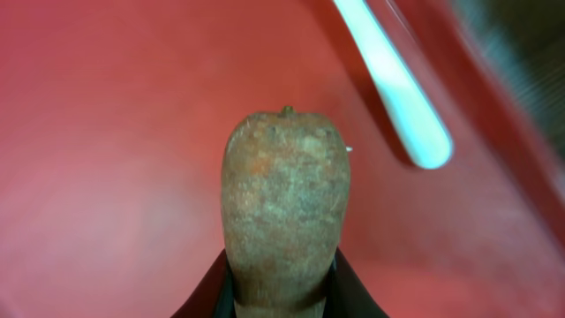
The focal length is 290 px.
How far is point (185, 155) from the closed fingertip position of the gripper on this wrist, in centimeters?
7.9

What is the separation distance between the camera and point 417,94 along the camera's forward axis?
0.453 ft

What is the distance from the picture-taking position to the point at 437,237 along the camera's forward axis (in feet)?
0.50

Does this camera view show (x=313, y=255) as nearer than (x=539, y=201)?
Yes

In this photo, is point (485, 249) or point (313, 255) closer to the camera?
point (313, 255)

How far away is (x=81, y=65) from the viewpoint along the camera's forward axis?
0.466 ft

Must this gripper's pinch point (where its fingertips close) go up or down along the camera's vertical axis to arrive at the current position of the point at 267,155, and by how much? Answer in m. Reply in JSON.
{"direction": "up", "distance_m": 0.035}

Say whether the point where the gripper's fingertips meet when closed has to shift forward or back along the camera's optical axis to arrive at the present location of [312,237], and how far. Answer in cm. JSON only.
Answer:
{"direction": "back", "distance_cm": 2.6}

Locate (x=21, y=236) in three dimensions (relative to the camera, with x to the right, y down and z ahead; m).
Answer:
(-0.137, 0.040, 0.149)

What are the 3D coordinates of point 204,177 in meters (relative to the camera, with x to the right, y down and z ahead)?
(-0.040, 0.009, 0.147)

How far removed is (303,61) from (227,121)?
4.9 cm

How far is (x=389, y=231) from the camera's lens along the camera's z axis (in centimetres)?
15.1

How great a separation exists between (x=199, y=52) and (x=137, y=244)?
0.341ft

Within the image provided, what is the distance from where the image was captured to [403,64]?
13.8cm

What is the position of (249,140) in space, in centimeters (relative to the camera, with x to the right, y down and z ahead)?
(-0.8, -0.5, 6.9)

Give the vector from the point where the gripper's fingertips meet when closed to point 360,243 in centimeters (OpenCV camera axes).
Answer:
(4.2, 1.0, 5.6)

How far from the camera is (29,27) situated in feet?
0.46

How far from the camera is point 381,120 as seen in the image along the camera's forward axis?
14.6cm

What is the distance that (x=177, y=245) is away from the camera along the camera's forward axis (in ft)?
0.49

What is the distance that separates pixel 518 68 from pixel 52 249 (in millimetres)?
262

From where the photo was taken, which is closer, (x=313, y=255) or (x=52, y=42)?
(x=313, y=255)

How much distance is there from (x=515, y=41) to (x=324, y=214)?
15.4 centimetres

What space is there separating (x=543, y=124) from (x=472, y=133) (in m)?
0.04

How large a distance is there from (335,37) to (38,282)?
0.658 feet

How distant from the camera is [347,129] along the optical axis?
146 mm
